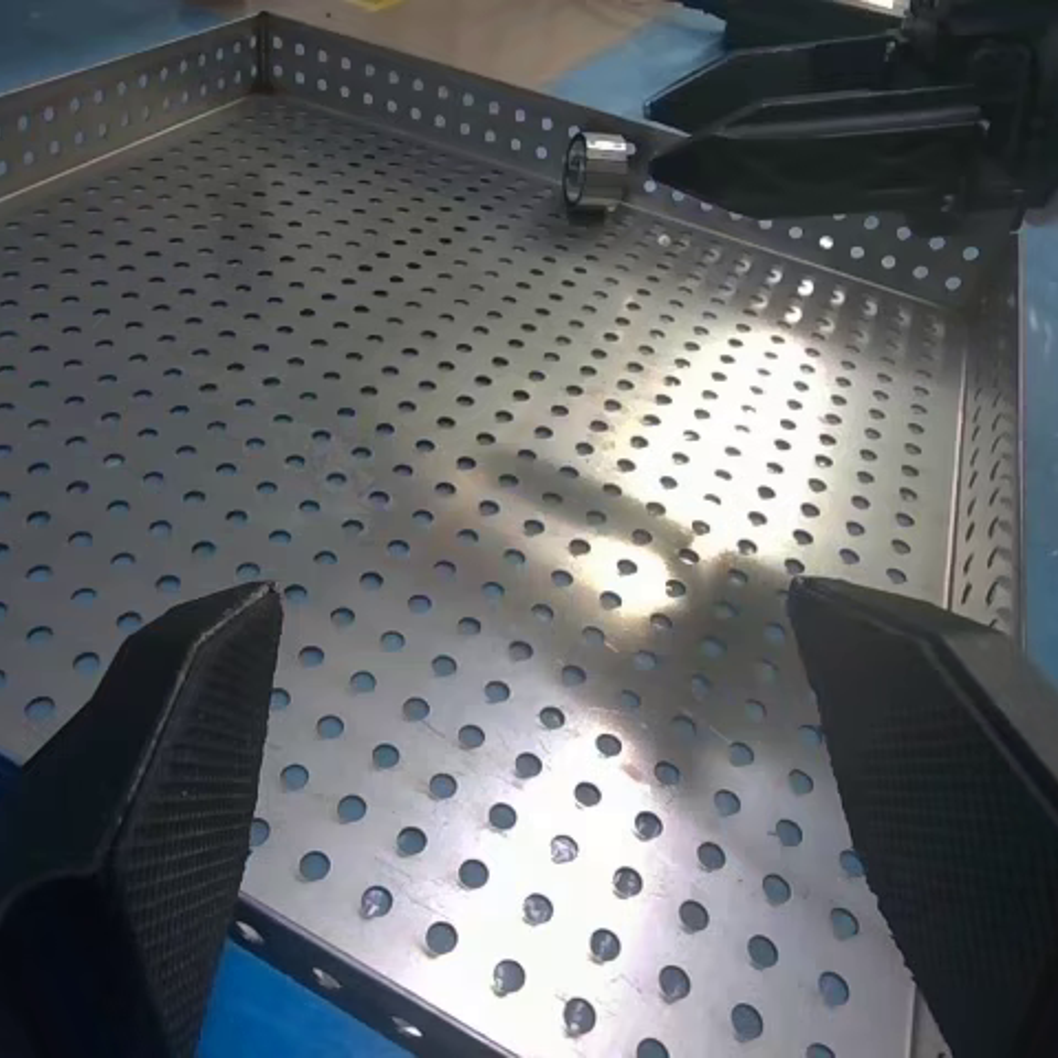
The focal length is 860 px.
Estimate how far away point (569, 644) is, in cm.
22.5
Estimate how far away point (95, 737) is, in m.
0.068
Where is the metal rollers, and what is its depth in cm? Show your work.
Position in the image: (598, 170)
Endpoints: (593, 220), (601, 132)
Span in pixels = √((601 - 593)² + (220 - 132)²) = 88 px
Physical span ≈ 4.0 cm
Depth = focal length · physical span / span in pixels = 860 · 4.0 / 88 = 39.1 cm
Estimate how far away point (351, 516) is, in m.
0.251
